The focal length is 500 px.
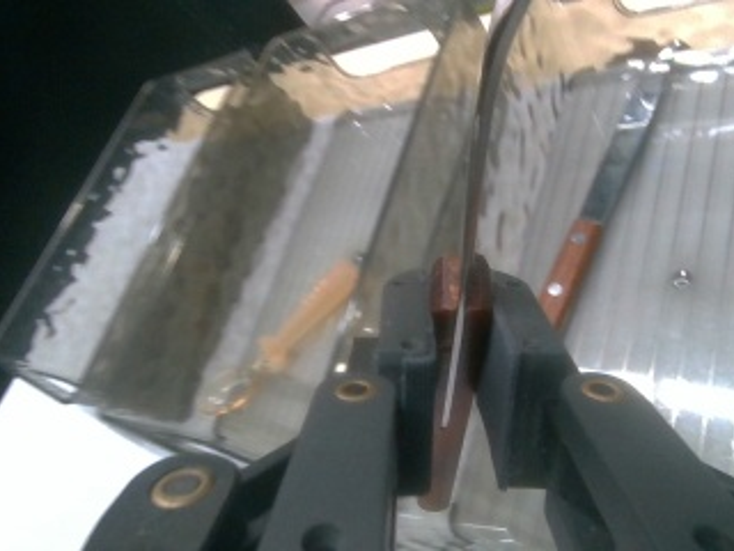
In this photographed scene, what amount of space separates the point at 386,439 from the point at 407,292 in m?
0.042

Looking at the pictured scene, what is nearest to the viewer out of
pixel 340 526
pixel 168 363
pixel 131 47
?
pixel 340 526

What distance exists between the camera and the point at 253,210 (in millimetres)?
351

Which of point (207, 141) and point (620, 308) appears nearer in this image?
point (620, 308)

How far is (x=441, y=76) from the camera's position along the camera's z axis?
0.782ft

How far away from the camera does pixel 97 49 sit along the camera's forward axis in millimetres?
1140

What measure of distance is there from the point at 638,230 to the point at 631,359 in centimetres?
6.1

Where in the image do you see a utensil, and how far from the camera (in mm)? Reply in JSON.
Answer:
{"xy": [450, 345], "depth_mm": 91}

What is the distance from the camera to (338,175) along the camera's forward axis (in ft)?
1.198

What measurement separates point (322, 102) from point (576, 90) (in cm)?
19.3

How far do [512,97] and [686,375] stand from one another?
0.142 m

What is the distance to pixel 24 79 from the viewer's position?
3.459 feet

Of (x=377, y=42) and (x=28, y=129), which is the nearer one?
(x=377, y=42)

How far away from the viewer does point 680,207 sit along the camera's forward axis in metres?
0.212

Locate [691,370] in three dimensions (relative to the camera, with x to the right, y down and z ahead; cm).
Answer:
(12.6, 3.7, 18.3)

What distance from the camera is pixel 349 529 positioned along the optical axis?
4.7cm

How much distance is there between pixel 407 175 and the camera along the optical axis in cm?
22.1

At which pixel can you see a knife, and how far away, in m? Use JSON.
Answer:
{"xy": [595, 235], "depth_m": 0.220}

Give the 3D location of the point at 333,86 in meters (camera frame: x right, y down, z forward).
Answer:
(-0.024, -0.140, 0.373)
